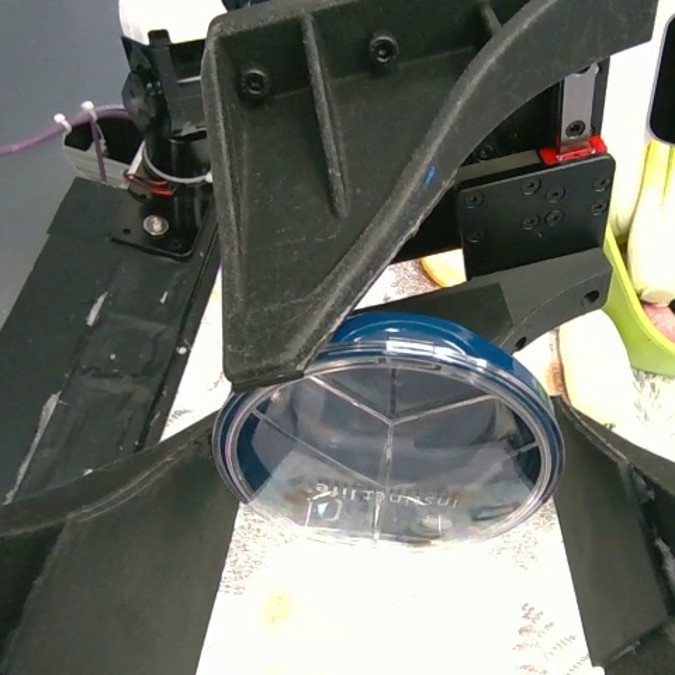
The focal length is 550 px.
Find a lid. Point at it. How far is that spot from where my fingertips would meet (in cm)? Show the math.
Where the fingertips would meet: pixel (397, 414), depth ≈ 14.9 cm
Lid: pixel (416, 436), depth ≈ 11.2 cm
Forward = object depth - fingertip depth = 11.2 - 14.9 = -3.7 cm
Right of the fingertips ≈ 0.4 cm
Down from the fingertips ≈ 0.0 cm
Total distance = √(forward² + right² + down²) = √((-3.7)² + 0.4² + 0.0²) = 3.7 cm
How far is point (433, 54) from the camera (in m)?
0.12
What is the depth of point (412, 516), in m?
0.12
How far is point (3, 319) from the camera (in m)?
0.41
